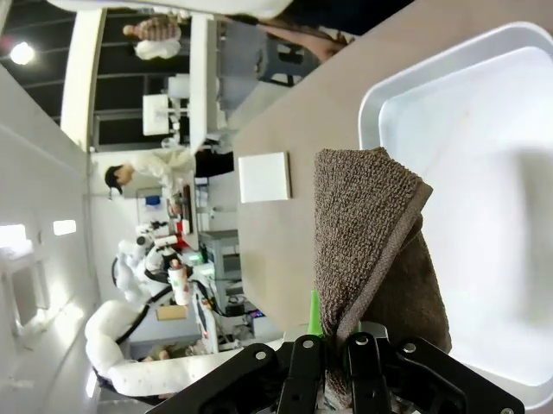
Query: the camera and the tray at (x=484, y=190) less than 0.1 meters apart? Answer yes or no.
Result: no
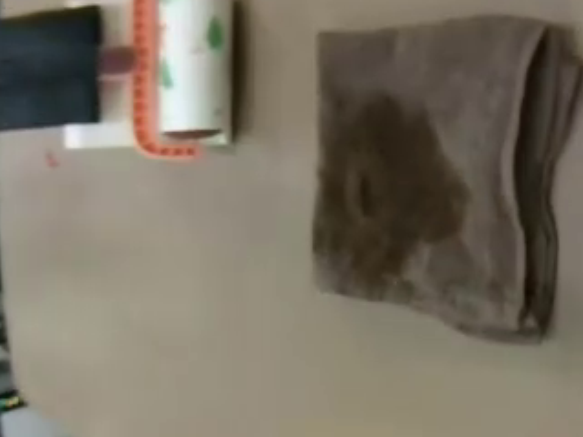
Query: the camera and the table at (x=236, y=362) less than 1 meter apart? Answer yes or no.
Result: yes
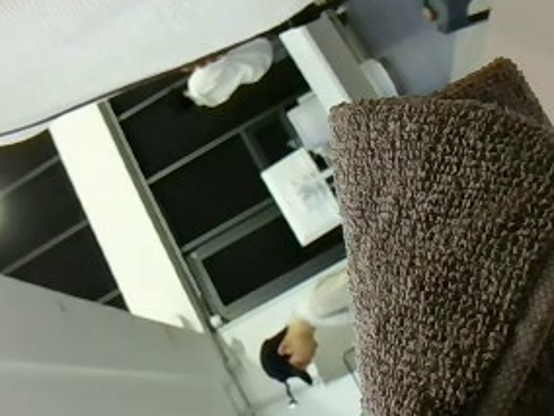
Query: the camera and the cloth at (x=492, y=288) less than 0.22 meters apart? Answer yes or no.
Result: yes
